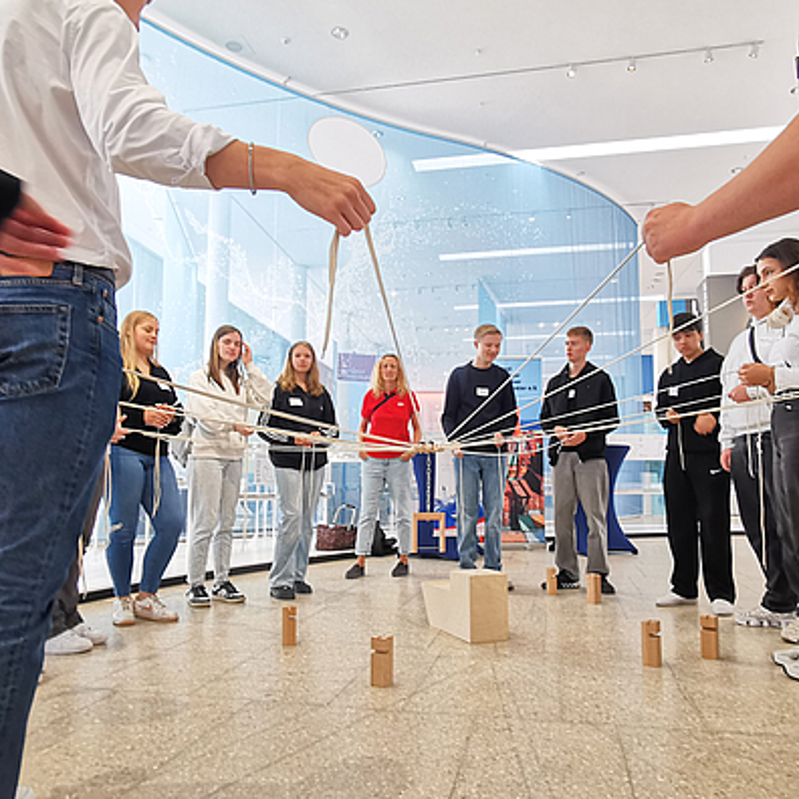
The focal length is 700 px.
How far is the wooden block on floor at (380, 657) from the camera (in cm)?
187.6
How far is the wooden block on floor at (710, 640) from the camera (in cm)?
220.7
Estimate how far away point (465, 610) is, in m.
2.447
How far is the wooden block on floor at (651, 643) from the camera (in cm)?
208.4
